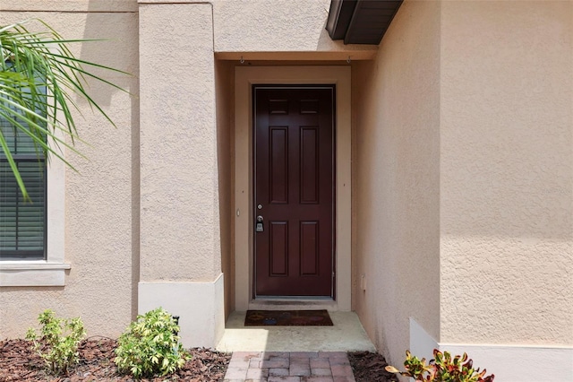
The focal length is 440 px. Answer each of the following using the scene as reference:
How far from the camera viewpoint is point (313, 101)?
4.98 metres

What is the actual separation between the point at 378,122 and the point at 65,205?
8.96 feet

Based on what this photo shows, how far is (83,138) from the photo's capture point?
3707 millimetres

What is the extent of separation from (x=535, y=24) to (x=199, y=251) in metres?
2.75

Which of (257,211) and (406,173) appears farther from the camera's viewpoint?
(257,211)

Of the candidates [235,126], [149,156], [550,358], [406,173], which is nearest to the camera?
[550,358]

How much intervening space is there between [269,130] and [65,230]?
7.67ft

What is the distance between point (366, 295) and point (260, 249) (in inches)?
55.0

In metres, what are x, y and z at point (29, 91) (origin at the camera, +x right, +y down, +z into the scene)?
(-2.15, -0.83, 3.67)

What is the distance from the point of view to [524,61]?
7.52 feet

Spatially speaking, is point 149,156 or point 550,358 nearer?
point 550,358

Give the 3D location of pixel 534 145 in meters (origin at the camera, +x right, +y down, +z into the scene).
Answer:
(1.29, -0.24, 2.29)

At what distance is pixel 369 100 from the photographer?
4008 millimetres

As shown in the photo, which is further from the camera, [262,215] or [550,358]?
[262,215]

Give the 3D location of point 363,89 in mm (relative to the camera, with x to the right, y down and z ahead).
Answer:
(755, -1003, 4328)

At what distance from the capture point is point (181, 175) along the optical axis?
357 centimetres

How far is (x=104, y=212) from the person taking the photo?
12.3 ft

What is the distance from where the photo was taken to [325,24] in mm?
3588

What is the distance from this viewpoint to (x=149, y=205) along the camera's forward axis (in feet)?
11.8

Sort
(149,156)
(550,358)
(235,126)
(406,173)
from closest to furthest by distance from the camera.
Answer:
(550,358)
(406,173)
(149,156)
(235,126)

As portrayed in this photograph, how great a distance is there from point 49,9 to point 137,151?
4.62ft

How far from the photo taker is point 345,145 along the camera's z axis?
189 inches

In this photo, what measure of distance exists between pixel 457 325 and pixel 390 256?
98cm
